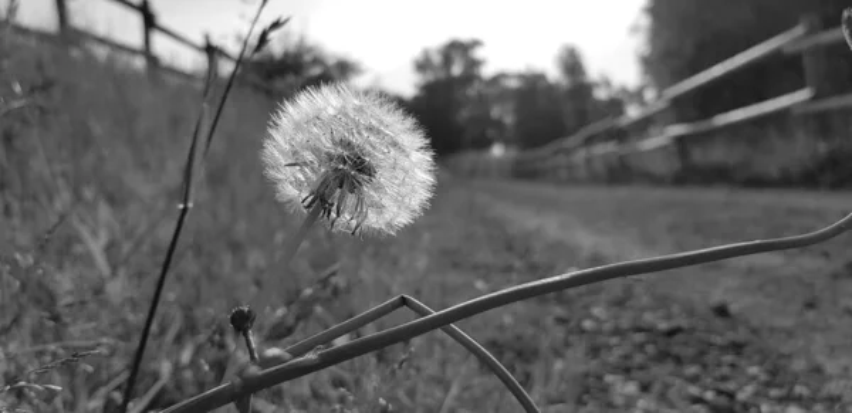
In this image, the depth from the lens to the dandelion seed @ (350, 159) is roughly 27.6 cm.
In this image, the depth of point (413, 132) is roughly 28.2 cm.
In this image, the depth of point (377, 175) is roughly 27.9 cm.
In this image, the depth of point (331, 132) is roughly 27.9 cm.
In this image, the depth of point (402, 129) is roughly 28.2 cm.
